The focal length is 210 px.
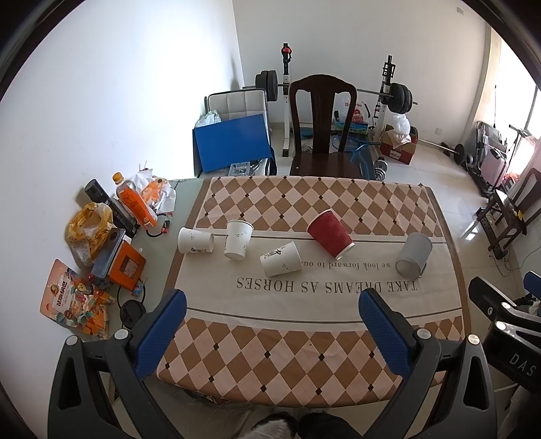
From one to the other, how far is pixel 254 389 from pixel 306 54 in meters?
2.437

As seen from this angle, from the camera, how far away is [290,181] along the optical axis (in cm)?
71.4

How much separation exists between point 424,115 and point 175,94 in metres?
2.673

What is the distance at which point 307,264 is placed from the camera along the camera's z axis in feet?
1.746

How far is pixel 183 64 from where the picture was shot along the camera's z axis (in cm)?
80.7

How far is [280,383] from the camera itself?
0.364 meters

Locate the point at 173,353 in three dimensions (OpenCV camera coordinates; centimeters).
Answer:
(-24.6, 31.2, 40.9)

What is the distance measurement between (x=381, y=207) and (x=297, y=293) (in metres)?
0.403

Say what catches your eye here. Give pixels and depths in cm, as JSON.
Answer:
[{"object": "red ribbed cup", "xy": [329, 233], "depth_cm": 50.1}, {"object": "white paper cup", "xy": [195, 240], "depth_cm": 53.3}, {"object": "barbell rack", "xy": [388, 95], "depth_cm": 147.0}, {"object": "grey mug", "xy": [414, 253], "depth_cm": 43.4}, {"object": "checked tablecloth", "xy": [304, 354], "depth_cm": 40.1}, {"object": "orange bottle", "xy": [135, 206], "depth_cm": 54.1}]

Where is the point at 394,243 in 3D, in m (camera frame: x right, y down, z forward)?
(0.366, 0.044, 0.541)

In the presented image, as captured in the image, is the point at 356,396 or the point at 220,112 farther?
the point at 220,112

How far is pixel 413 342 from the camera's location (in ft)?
0.202

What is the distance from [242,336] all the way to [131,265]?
0.379 meters

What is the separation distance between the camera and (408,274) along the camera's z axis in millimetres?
457

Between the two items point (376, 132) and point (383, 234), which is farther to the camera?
point (376, 132)

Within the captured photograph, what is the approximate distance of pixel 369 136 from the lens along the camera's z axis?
2064 millimetres

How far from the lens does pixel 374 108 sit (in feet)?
6.138

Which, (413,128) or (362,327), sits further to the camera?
(413,128)
